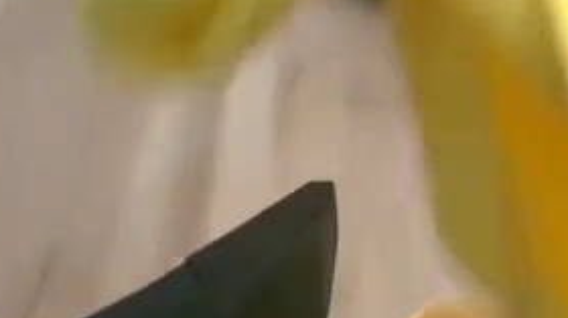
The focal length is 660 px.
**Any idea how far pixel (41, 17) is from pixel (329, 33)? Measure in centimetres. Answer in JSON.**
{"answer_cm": 22.6}

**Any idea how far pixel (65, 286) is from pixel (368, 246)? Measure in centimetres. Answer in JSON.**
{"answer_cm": 18.1}

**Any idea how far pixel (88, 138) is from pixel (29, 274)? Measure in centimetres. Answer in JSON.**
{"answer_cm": 8.5}

